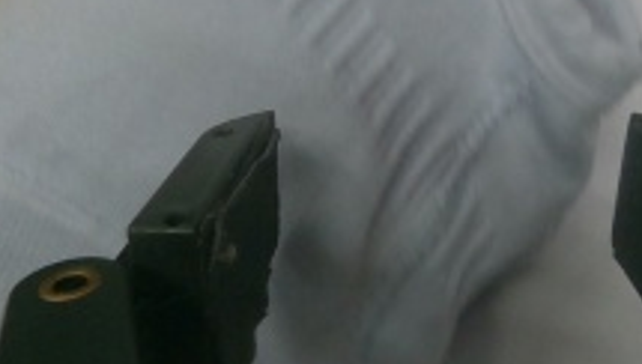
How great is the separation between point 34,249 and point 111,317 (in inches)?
1.74

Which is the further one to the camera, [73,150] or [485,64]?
[485,64]

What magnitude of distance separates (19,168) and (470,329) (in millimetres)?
107

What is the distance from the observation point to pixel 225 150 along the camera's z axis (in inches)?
3.51

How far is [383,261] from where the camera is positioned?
13.5 cm

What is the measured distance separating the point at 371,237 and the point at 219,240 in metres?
0.05

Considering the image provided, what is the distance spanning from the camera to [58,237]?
103 mm

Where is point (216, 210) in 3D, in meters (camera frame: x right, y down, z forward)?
(-0.012, 0.003, 0.077)

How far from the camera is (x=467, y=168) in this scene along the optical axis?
142mm

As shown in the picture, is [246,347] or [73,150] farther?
[73,150]

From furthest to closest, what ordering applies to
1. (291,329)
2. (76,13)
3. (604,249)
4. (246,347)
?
(604,249) → (76,13) → (291,329) → (246,347)

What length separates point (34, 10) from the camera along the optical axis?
130mm

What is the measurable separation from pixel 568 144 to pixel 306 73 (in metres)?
0.07

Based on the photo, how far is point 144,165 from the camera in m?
0.11

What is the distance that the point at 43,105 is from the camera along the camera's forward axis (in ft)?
0.43

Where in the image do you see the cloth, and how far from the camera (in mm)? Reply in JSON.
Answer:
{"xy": [350, 70], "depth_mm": 123}

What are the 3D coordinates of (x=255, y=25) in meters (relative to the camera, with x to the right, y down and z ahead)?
(-0.012, -0.030, 0.125)

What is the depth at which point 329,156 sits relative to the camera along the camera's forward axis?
0.12m
